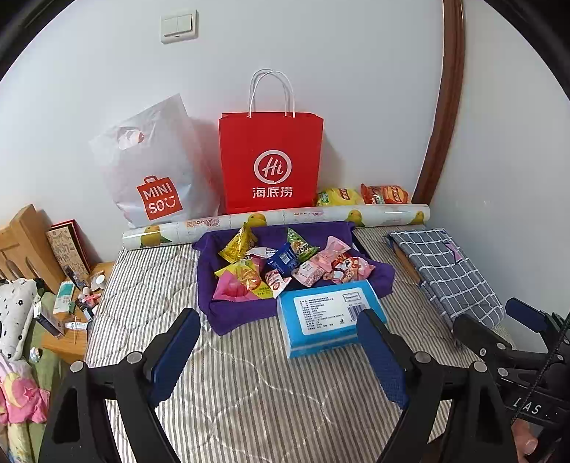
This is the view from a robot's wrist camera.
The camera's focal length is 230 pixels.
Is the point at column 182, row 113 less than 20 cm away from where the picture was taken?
Nope
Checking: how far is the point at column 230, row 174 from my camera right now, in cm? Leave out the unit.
48.0
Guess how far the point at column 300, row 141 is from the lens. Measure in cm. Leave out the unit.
46.5
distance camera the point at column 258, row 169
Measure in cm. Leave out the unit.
48.7
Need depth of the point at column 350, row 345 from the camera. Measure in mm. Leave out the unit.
316
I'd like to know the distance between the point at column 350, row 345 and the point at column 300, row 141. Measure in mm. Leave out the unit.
411
